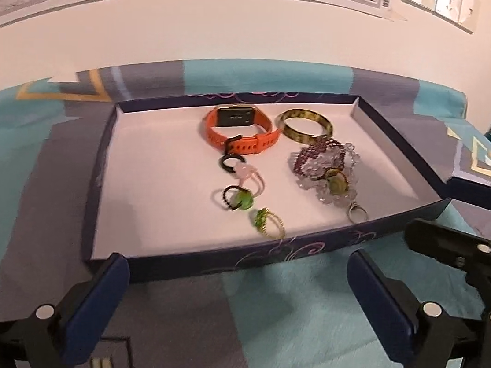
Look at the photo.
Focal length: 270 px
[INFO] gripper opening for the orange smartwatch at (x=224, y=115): 2.7 in
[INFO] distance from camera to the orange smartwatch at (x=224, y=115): 10.7 in
